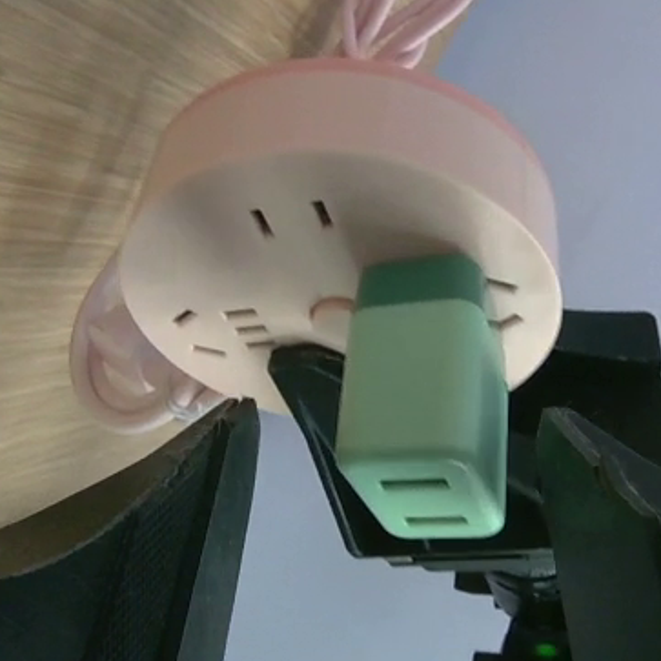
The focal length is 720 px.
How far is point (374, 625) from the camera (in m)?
0.675
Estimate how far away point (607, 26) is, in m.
0.588
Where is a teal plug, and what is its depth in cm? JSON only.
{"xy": [423, 390], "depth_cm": 12.8}
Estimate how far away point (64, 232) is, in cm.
29.9
